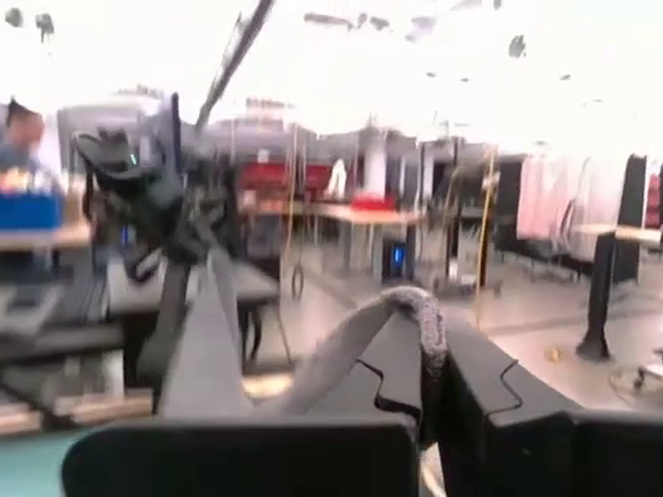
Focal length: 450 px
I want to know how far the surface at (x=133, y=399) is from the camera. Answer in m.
approximately 0.863 metres

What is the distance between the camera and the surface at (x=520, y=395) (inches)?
approximately 2.4 inches

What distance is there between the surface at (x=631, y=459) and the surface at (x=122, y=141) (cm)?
approximately 70.6 centimetres

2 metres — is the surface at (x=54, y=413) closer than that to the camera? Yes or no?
yes

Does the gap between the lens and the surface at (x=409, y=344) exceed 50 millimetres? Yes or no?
yes

